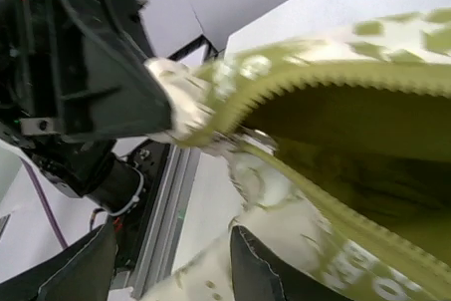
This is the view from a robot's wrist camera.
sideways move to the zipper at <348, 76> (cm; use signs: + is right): +5.0
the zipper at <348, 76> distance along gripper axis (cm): 1.0
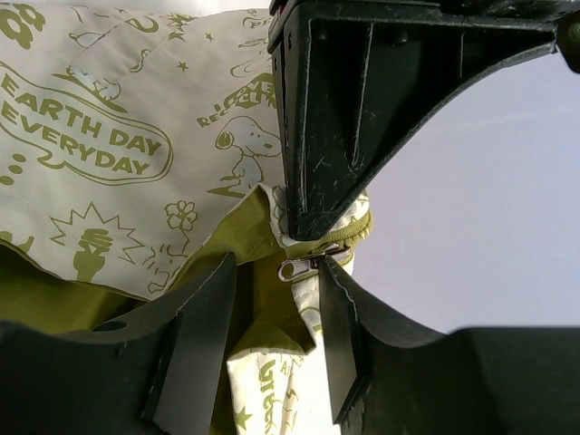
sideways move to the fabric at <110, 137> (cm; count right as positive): -9.5
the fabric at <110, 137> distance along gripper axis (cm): 7.9
